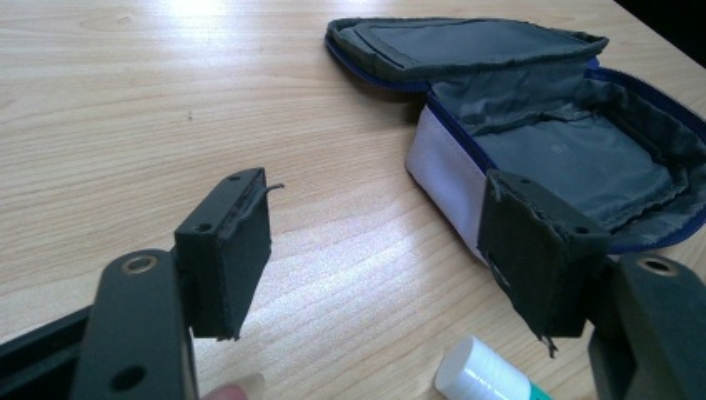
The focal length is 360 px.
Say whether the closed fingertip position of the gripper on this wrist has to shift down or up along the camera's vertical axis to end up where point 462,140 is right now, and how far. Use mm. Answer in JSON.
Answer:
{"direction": "up", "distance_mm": 25}

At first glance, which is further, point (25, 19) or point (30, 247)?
point (25, 19)

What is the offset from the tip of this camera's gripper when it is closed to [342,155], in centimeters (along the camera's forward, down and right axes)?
(9.9, -2.1, -1.1)

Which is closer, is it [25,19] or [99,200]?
[99,200]

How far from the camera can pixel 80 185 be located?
0.156 metres

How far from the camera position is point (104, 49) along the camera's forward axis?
204 millimetres

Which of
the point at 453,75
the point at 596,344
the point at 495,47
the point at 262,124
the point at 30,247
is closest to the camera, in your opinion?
the point at 596,344

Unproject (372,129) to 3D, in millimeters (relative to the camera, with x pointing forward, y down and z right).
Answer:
(226, -44, 12)

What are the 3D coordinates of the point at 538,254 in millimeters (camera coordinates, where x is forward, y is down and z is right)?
(79, 12, 40)

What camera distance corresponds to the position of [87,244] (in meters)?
0.144

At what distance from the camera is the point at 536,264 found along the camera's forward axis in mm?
80

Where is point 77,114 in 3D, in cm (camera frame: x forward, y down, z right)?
(17.5, -4.2, -13.5)

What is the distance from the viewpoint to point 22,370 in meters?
0.061

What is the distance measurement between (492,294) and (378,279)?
0.197 ft

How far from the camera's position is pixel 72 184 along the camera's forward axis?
0.155m

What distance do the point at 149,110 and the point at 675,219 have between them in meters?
0.302

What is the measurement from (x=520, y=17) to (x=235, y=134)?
1.178ft

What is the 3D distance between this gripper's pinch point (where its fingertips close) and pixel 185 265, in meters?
0.055

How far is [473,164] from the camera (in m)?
0.176

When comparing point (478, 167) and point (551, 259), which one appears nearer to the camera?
point (551, 259)

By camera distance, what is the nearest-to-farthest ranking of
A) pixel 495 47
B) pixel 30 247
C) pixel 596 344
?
pixel 596 344 → pixel 30 247 → pixel 495 47

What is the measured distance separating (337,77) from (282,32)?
0.056m

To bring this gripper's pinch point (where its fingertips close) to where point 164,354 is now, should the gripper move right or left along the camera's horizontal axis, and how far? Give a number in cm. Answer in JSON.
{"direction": "left", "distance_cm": 3.2}

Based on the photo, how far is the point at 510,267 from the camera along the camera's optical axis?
0.299ft

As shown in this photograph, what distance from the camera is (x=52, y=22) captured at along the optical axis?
205mm

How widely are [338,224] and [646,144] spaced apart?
26.8cm

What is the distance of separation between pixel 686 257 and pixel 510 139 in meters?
0.138
